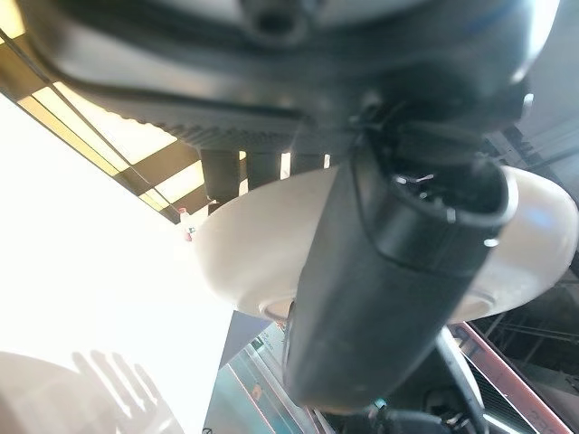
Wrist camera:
Relative to the camera, the point at (409, 267) sits at a depth of forty-nine millimetres.
Measured from the camera, the point at (381, 293) is fifty-four millimetres away.
Comparing how far the point at (543, 197) and the point at (70, 51) are from the camera, the farther is the point at (543, 197).
The distance of the point at (543, 197) from the point at (354, 320) is about seventy-three millimetres.
Comparing the point at (329, 249) and the point at (21, 392), the smaller distance from the camera belongs to the point at (329, 249).
The estimated depth of the point at (354, 320) from the camera is sixty-one millimetres.
Measured in 3D, the distance from the point at (329, 249) to the point at (70, 51) is fifty-nine millimetres.
